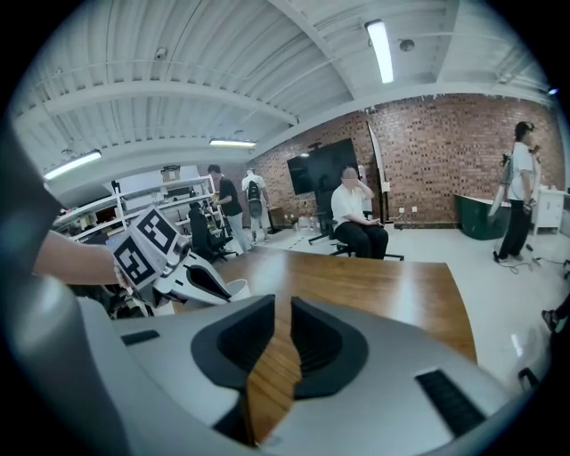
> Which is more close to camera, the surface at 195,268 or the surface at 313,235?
The surface at 195,268.
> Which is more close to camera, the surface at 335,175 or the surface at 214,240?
The surface at 335,175.
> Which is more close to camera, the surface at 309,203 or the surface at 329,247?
The surface at 329,247.
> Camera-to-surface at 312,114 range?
About 258 cm.
